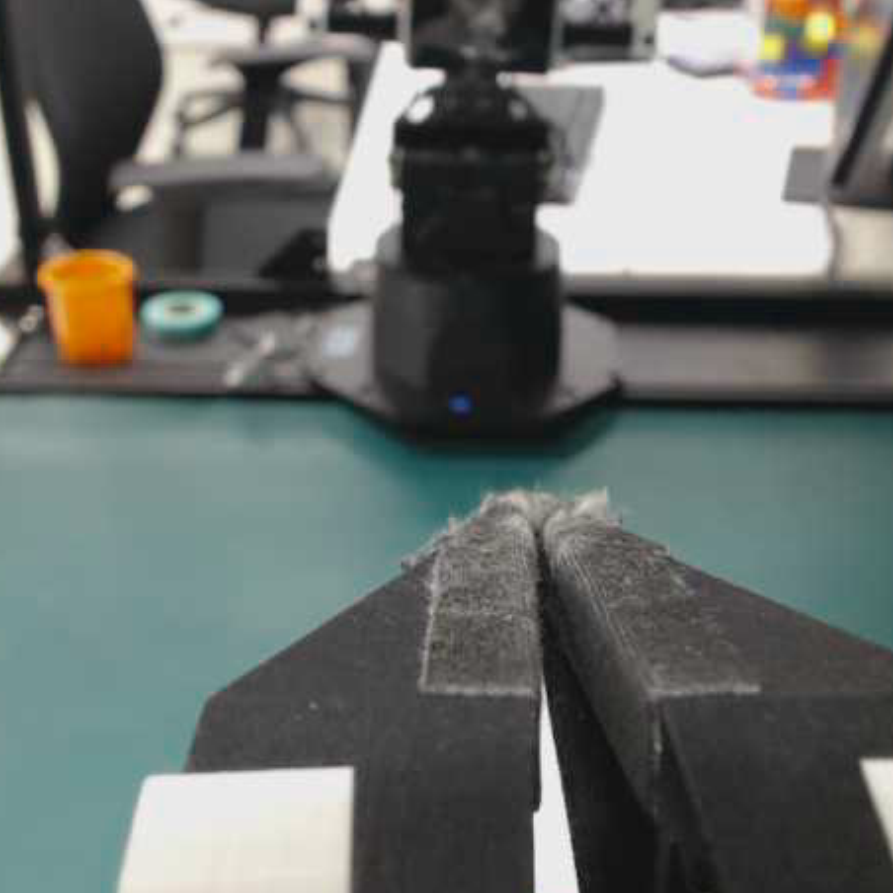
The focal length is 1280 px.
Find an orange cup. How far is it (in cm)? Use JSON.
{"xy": [89, 305], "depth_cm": 85.8}
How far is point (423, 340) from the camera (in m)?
0.79
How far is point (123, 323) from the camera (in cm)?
87.5
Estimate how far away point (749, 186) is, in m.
1.27
